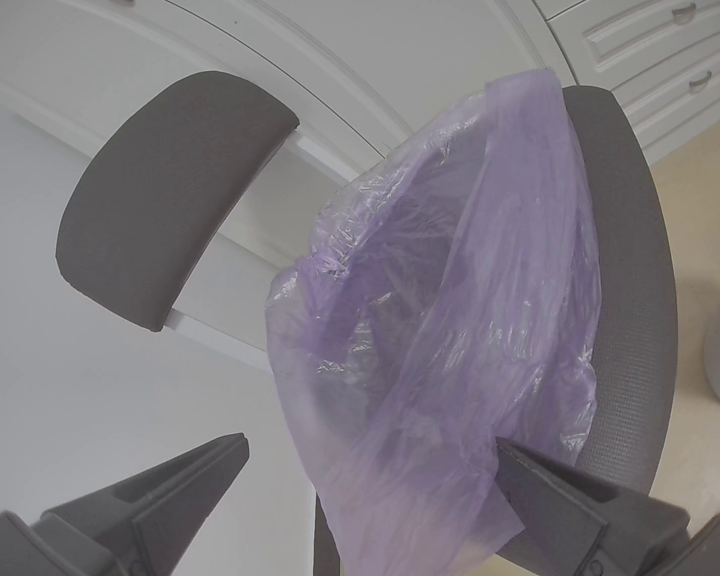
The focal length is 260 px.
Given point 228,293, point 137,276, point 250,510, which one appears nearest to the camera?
point 137,276

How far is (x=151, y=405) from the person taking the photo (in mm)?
469

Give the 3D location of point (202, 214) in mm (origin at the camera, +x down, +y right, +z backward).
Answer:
(-97, -200, -300)

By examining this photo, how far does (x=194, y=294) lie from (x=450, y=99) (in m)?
0.79

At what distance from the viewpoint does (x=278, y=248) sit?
0.66 metres

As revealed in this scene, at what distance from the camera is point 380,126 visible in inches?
17.39

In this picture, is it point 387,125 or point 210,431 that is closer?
point 387,125

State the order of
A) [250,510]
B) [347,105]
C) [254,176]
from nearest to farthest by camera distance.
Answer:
[254,176], [347,105], [250,510]

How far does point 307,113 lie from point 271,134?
0.11 m

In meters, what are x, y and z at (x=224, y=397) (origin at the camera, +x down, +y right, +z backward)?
(0.285, -0.363, -0.613)

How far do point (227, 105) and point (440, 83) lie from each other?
343mm

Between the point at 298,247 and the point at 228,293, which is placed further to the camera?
the point at 228,293

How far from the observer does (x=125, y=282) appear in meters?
0.24

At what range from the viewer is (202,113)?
0.30 metres

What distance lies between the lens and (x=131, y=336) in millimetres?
512

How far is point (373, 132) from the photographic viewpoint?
1.477ft

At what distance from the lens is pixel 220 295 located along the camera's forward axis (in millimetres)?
741

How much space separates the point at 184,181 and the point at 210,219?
0.194ft

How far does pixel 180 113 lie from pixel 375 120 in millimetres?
316

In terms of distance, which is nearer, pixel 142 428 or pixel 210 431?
pixel 142 428

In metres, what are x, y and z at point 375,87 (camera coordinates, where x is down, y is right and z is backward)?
(-0.345, 0.026, -0.391)

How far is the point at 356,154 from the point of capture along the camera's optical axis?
482 millimetres

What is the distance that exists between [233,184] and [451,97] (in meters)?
0.39
